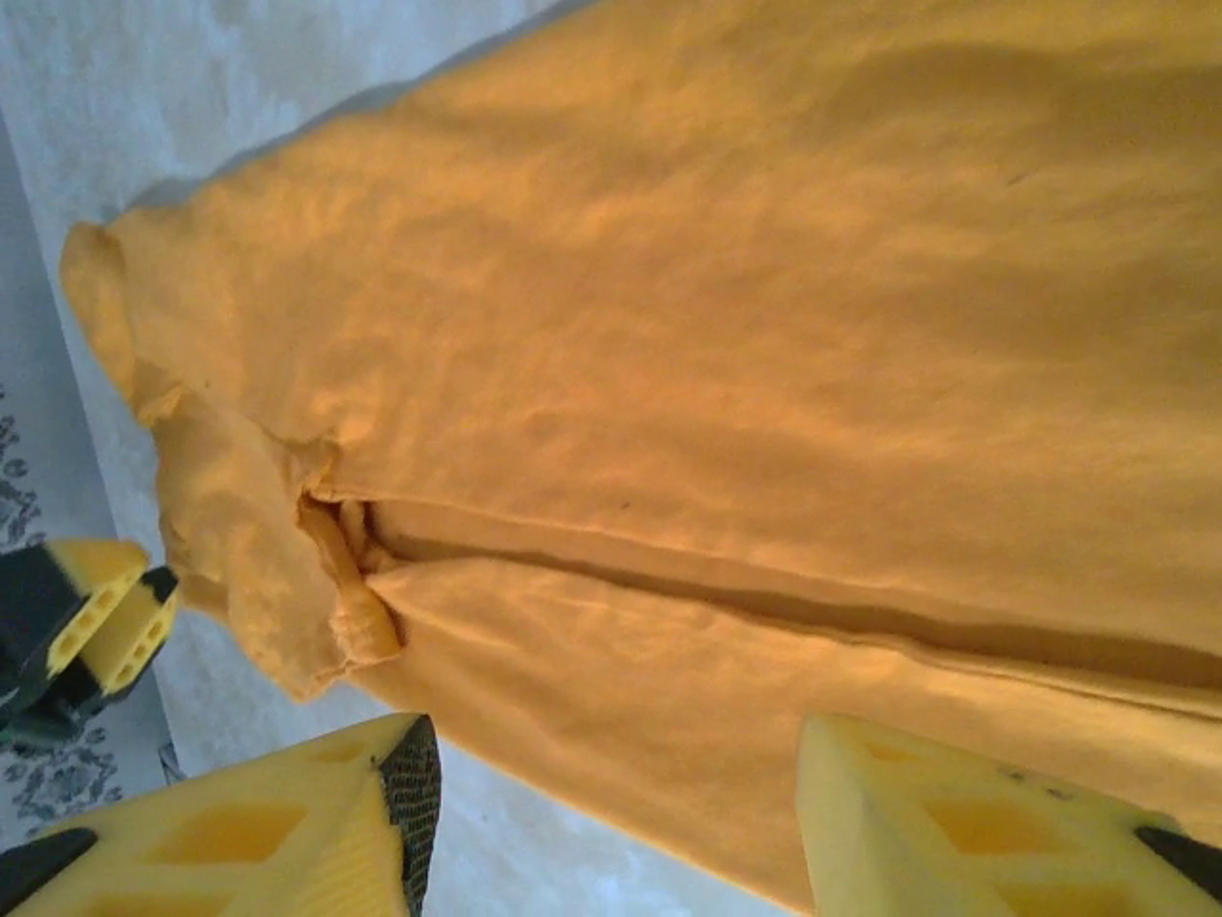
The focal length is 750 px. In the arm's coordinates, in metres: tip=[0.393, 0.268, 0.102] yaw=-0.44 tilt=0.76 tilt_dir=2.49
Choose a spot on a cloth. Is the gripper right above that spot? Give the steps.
Cloth: pixel (673, 386)
Where the gripper would land: (898, 544)
Error right in the image ≈ -0.058 m
Error up in the image ≈ 0.026 m
Image right, in the arm's axes = (cos(yaw), sin(yaw)) = (cos(-0.44), sin(-0.44)) = (0.905, -0.426)
Image up, in the arm's axes = (-sin(yaw), cos(yaw)) = (0.426, 0.905)
Move = error right × image right + error up × image up = -0.058 × (0.905, -0.426) + 0.026 × (0.426, 0.905) = (-0.041, 0.048) m
Target = tip + move = (0.393, 0.268) + (-0.041, 0.048) = (0.352, 0.316) m
Distance to move = √((-0.041)² + 0.048²) = 0.063 m
Lined up (within 0.02 m)? 0.063 ≥ 0.02, so no
